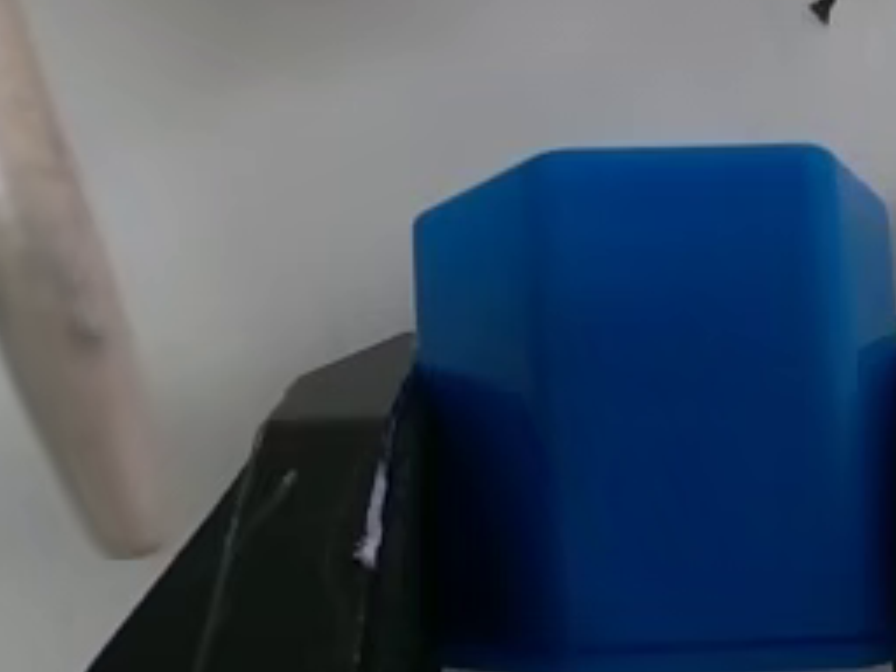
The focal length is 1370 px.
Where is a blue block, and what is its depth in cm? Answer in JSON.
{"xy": [659, 404], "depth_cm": 7.6}
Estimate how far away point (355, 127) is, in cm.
10.5
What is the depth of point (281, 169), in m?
0.105
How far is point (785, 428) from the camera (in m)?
0.076
